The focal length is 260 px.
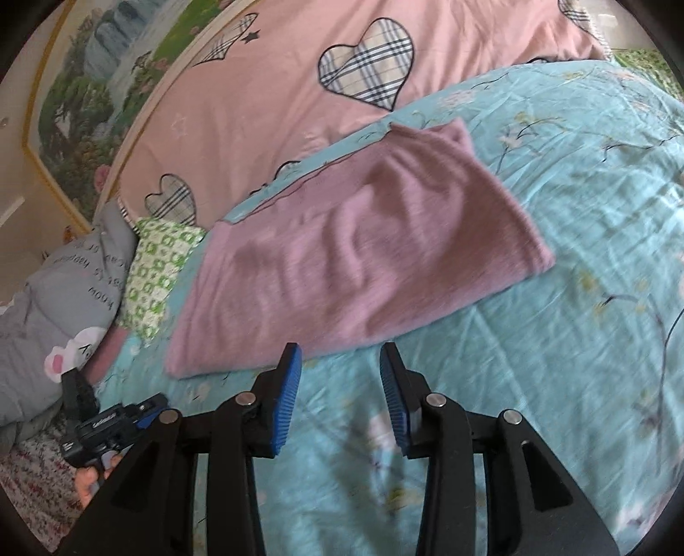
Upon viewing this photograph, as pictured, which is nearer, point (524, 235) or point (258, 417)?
point (258, 417)

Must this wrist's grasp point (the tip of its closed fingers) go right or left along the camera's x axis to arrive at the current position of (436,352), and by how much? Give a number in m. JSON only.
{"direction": "right", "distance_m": 0.058}

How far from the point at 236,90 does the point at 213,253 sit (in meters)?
0.317

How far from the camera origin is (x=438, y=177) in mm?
210

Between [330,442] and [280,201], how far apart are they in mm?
344

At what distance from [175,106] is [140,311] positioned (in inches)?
20.29

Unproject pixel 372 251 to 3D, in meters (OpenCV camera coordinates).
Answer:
(0.028, -0.025, 0.215)

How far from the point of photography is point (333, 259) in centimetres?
23.9

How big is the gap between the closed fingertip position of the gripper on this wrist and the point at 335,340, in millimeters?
68

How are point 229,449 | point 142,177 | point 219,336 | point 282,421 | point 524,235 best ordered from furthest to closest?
point 142,177 > point 219,336 > point 524,235 > point 282,421 > point 229,449

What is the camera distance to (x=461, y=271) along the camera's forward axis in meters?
0.156

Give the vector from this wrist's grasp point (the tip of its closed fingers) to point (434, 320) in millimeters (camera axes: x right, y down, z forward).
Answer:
(60, -11, 30)

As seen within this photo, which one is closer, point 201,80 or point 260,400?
point 260,400

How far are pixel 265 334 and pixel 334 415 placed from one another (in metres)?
0.109

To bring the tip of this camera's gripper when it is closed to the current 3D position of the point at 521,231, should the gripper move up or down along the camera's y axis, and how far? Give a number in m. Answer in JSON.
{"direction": "up", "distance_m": 0.068}

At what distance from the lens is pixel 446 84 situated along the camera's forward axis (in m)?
0.334

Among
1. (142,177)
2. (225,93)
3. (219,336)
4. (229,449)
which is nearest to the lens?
(229,449)

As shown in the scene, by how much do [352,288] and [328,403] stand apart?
0.307 feet

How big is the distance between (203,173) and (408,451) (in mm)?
612

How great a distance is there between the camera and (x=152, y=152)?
1.490ft

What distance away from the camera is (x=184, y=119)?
1.315ft

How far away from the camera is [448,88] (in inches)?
12.87

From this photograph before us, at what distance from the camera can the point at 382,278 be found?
20.1 centimetres

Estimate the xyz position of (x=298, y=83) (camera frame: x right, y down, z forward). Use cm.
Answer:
(-7.2, -35.5, 36.4)

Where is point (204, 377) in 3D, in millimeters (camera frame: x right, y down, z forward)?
(-179, 127, 299)

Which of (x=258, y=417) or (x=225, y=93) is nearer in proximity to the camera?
(x=258, y=417)

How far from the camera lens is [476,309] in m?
0.144
